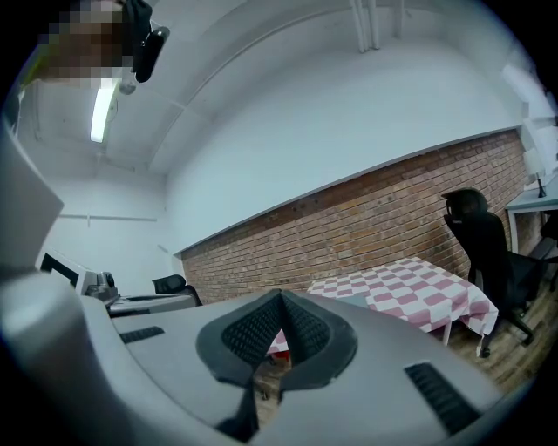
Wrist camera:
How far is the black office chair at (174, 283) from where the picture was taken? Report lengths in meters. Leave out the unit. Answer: 1.009
